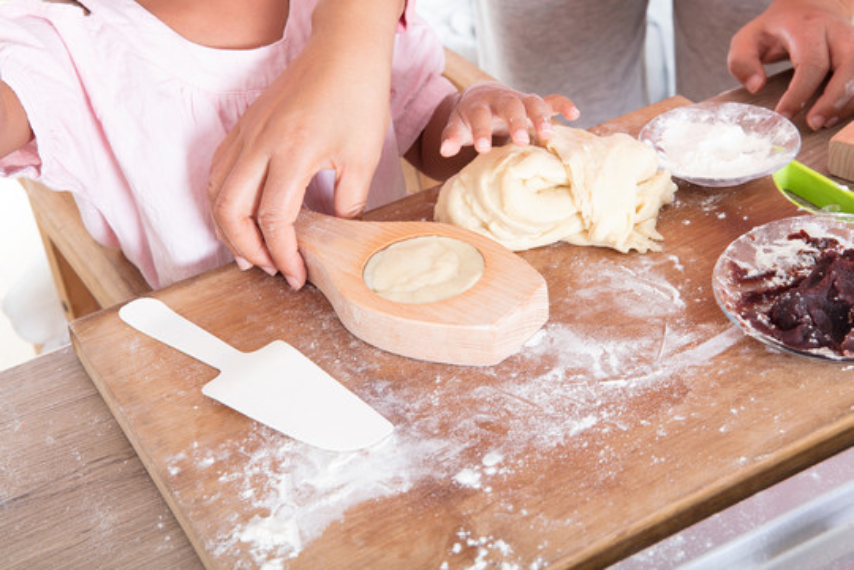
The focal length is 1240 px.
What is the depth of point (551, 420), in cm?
83.6
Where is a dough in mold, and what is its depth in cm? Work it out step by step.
Position in the image: (424, 269)
Edge pixels: (364, 276), (483, 262)
Apparent size = sqrt((483 - 364)^2 + (276 - 262)^2) = 120 px
Real size: about 8.9 cm
Depth = focal length * real size / apparent size = 1240 * 8.9 / 120 = 92.0 cm
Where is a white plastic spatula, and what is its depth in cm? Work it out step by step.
Position in the image: (268, 383)
Edge pixels: (122, 307), (378, 440)
Apparent size = sqrt((378 - 122)^2 + (440 - 307)^2) = 288 px
Real size: about 20.3 cm
Depth = focal length * real size / apparent size = 1240 * 20.3 / 288 = 87.4 cm
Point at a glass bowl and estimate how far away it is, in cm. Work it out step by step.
Position in the image: (721, 143)
Edge pixels: (638, 136), (799, 144)
Apparent size = sqrt((799 - 638)^2 + (144 - 136)^2) = 161 px
Real size: about 13.4 cm
Depth = focal length * real size / apparent size = 1240 * 13.4 / 161 = 103.2 cm
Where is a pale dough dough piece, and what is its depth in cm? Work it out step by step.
Position in the image: (562, 192)
Edge pixels: (438, 198), (672, 189)
Apparent size = sqrt((672 - 438)^2 + (198 - 189)^2) = 234 px
Real size: about 18.2 cm
Depth = focal length * real size / apparent size = 1240 * 18.2 / 234 = 96.4 cm
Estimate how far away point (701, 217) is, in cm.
99.2
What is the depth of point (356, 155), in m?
0.963
